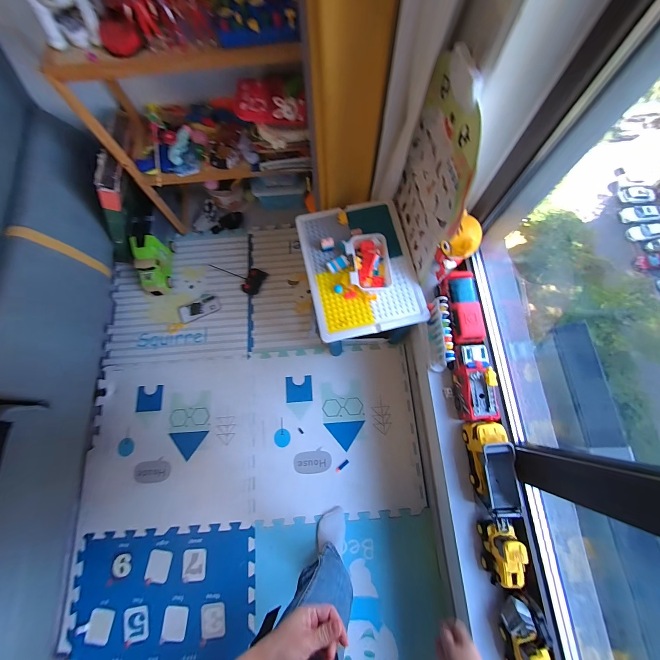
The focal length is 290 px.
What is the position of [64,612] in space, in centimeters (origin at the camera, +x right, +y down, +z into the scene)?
(-81.8, 87.0, 89.3)

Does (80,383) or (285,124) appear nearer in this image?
(285,124)

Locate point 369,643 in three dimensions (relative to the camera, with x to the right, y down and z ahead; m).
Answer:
(0.117, 0.938, 0.865)

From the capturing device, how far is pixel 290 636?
15.11 inches

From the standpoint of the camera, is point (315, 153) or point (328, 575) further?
point (315, 153)

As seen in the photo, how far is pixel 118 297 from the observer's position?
1.195 m

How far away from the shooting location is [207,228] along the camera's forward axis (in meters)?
1.265

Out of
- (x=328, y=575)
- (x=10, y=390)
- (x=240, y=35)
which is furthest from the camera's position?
(x=10, y=390)

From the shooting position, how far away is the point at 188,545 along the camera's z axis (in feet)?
3.119

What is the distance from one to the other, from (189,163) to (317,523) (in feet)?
4.188

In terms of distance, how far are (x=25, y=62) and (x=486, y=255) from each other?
1446 millimetres

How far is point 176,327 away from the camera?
3.835ft

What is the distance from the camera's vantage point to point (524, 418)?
2.267ft

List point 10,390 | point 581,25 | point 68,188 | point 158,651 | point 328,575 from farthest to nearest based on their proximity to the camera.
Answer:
point 68,188, point 158,651, point 10,390, point 328,575, point 581,25

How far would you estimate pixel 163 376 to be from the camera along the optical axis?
110.8 cm

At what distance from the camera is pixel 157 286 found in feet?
3.724

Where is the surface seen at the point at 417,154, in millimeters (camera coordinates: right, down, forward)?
(222, -448, 737)

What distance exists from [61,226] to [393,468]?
4.659 ft

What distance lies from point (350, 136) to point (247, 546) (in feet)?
4.111

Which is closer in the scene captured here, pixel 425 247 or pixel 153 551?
pixel 425 247

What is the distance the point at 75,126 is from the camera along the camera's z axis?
1.010 meters

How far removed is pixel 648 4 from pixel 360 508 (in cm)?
119.9

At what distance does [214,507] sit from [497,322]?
1064 millimetres
